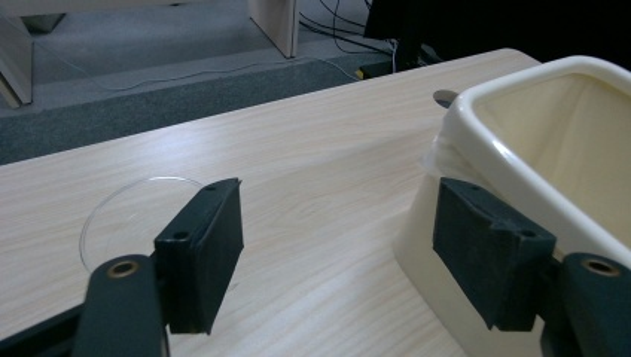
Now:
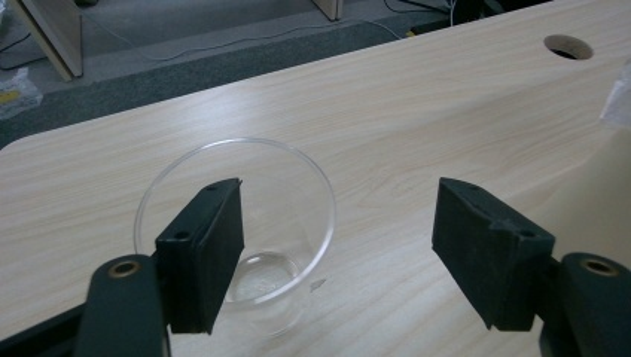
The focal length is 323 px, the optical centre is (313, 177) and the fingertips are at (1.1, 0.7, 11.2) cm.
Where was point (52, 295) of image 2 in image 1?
[1, 306]
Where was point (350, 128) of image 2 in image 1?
[271, 164]
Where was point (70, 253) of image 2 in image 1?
[20, 270]
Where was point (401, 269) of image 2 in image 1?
[298, 274]
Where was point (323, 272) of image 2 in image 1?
[237, 278]
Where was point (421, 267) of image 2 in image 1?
[315, 272]
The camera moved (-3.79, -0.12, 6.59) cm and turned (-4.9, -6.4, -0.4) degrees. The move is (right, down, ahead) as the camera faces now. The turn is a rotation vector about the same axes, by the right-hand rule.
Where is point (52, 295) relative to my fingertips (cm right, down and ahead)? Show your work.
Match in image 1: (1, 306)
Lens distortion: small
With the camera's turn undone = (1, 306) rotated by (4.9, 6.4, 0.4) degrees = (71, 263)
Shift in y = 263 - 295 = -32 px
Pixels from centre = 263 - 177 = 86 px
Depth = (focal length * move down - pixels from centre * move ahead) / shift = (323 * (-0.12) - 86 * 6.59) / (-32) = (-38.76 - 566.74) / (-32) = -605.5 / (-32) = 18.9 cm
Right of the camera ~ -15.4 cm
Down from the camera ~ 7.0 cm
From the fingertips = (right, down, depth) - fingertips = (-15.4, 7.0, 18.9) - (1.1, 0.7, 11.2) = (-16.5, 6.3, 7.7) cm
Would closing now pinch that exact spot? no
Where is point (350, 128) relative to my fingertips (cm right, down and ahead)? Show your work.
Match in image 1: (271, 164)
Lens distortion: small
With the camera's turn undone = (271, 164) rotated by (4.9, 6.4, 0.4) degrees = (307, 136)
Shift in x = 307 - 350 = -43 px
Pixels from centre = 307 - 313 = -6 px
Depth = (focal length * move right - pixels from centre * move ahead) / shift = (323 * (-3.79) - (-6) * 6.59) / (-43) = (-1224.17 - (-39.54)) / (-43) = -1184.63 / (-43) = 27.5 cm
Right of the camera = (x - centre x) * depth / focal length = (350 - 313) * 27.5 / 323 = 3.2 cm
Down from the camera = (y - centre y) * depth / focal length = (128 - 177) * 27.5 / 323 = -4.2 cm
From the fingertips = (right, down, depth) - fingertips = (3.2, -4.2, 27.5) - (1.1, 0.7, 11.2) = (2.1, -4.9, 16.3) cm
Would closing now pinch that exact spot? no
